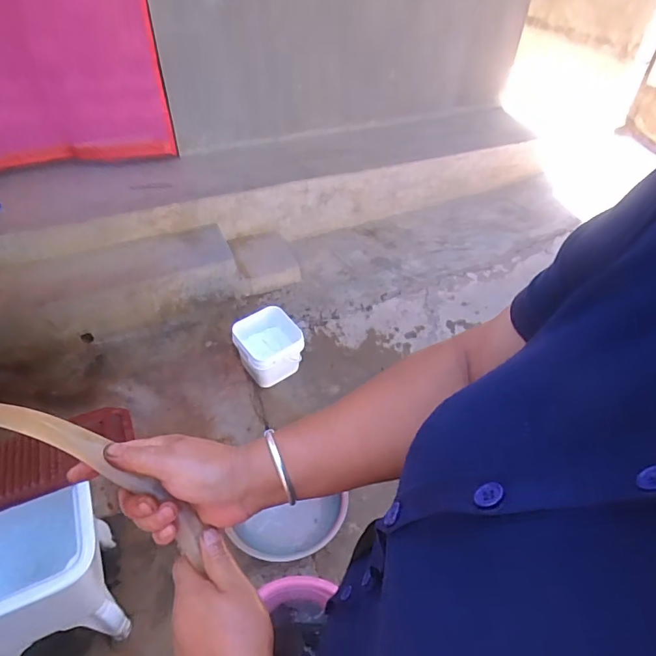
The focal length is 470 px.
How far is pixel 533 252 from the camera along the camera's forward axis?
2.20 meters

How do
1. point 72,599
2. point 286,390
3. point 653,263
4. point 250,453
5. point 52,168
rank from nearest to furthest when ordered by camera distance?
1. point 653,263
2. point 250,453
3. point 72,599
4. point 286,390
5. point 52,168

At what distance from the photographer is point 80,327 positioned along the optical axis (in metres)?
1.80

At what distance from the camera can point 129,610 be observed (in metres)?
1.18

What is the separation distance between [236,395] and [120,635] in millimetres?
794

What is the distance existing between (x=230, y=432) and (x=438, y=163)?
1669mm

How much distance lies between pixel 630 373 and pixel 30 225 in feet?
7.10

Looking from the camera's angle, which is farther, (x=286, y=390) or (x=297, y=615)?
(x=286, y=390)

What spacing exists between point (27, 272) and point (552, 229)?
2.33 metres

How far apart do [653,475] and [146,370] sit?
180.3 cm

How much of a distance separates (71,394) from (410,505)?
5.835 ft

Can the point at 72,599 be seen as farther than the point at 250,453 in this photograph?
Yes

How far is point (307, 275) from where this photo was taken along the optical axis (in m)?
2.07

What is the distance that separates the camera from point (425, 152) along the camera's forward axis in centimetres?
268.6

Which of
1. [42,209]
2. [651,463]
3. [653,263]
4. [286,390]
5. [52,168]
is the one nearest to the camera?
[651,463]

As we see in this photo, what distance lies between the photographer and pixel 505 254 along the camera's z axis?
2.22 metres

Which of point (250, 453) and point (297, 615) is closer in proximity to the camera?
point (250, 453)

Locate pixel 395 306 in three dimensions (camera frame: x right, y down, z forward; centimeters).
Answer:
(29.0, -9.1, 201.5)

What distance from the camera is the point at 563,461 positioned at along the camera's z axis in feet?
0.58

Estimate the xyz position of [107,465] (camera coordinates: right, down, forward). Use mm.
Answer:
(-170, 106, 361)

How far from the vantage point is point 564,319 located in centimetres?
22.0

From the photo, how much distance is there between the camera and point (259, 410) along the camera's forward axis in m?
1.61

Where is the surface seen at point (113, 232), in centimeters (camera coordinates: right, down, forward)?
(-90.9, -40.4, 198.4)
